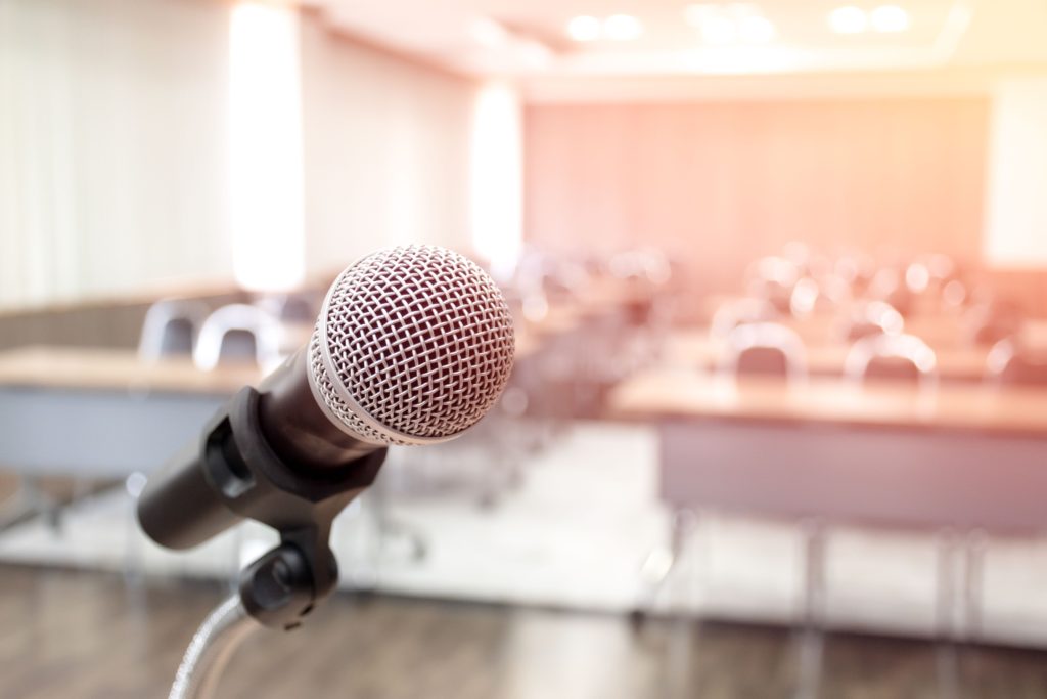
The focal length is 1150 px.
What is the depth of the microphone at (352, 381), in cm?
69.7
